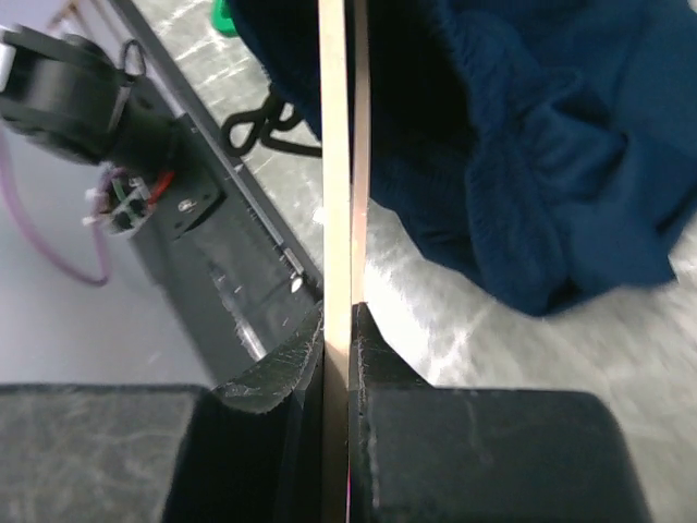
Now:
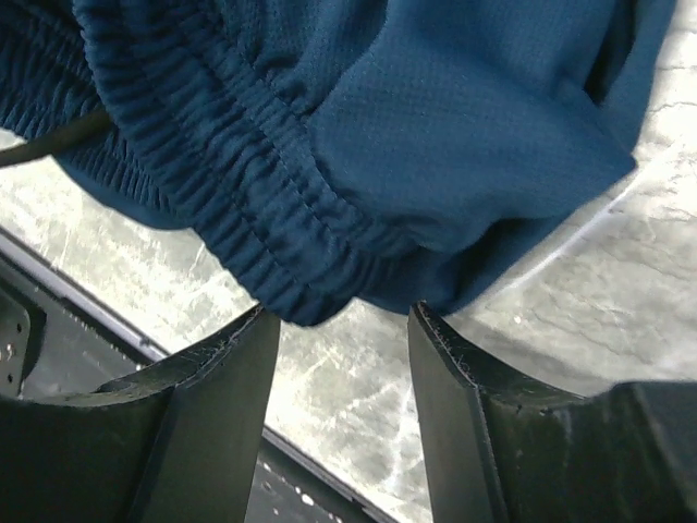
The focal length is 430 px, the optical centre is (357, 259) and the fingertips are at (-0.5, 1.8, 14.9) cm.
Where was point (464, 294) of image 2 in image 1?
[550, 310]
